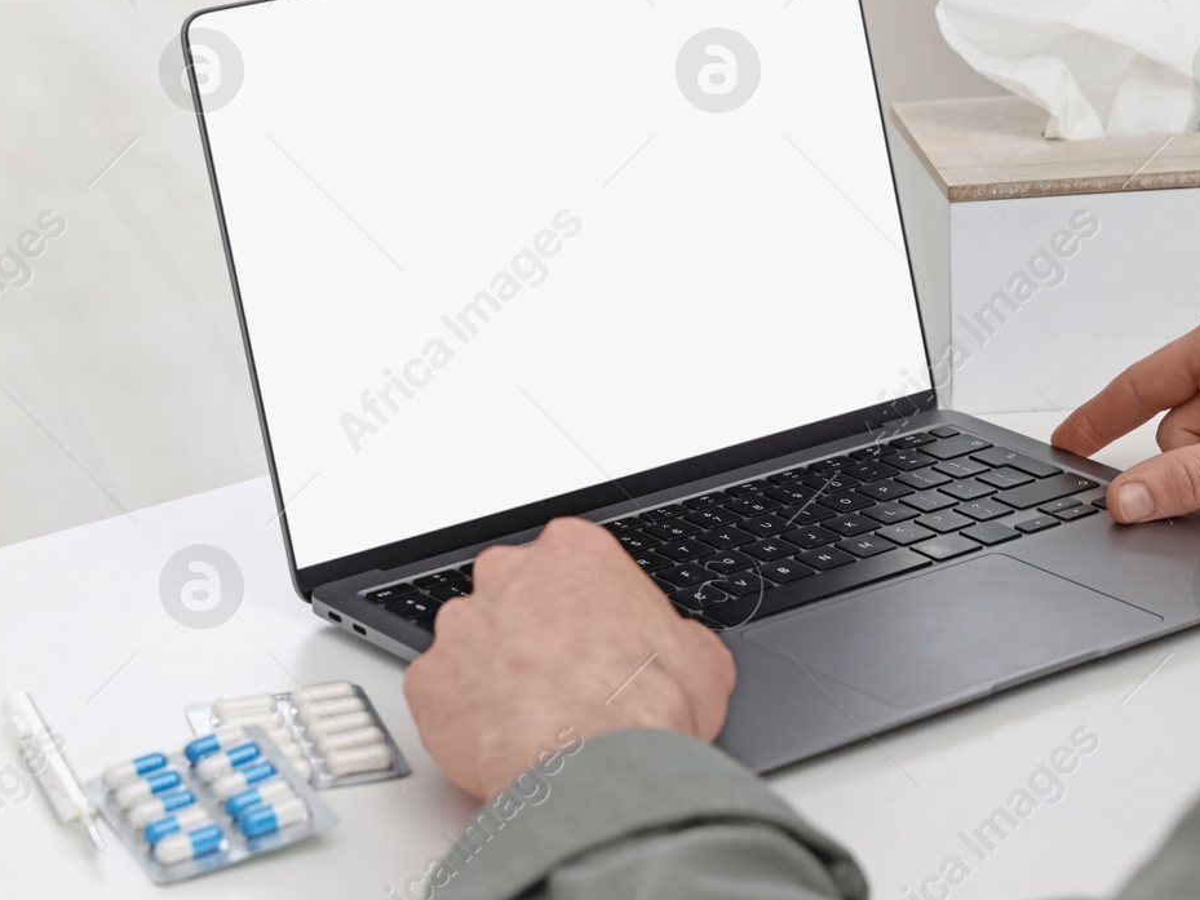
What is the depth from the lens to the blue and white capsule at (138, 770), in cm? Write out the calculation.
Edges: (102, 784), (165, 755)
Actual span across the line of sight: about 2.4 cm
Span in pixels = sqrt((165 - 102)^2 + (784 - 755)^2) = 69 px
Focal length: about 1810 px
Depth = focal length * actual span / span in pixels = 1810 * 2.4 / 69 = 63.0 cm
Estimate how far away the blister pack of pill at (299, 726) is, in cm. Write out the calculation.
Edges: (195, 734), (372, 705)
Actual span across the line of sight: about 6.6 cm
Span in pixels = sqrt((372 - 195)^2 + (734 - 705)^2) = 179 px
Depth = focal length * actual span / span in pixels = 1810 * 6.6 / 179 = 66.7 cm
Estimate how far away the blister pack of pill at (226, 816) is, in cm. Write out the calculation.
Edges: (115, 833), (296, 774)
Actual span across the line of sight: about 6.4 cm
Span in pixels = sqrt((296 - 115)^2 + (833 - 774)^2) = 190 px
Depth = focal length * actual span / span in pixels = 1810 * 6.4 / 190 = 61.0 cm
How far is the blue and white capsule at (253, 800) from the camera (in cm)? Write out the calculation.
Edges: (225, 809), (289, 782)
Actual span across the line of sight: about 2.3 cm
Span in pixels = sqrt((289 - 225)^2 + (809 - 782)^2) = 69 px
Depth = focal length * actual span / span in pixels = 1810 * 2.3 / 69 = 60.3 cm
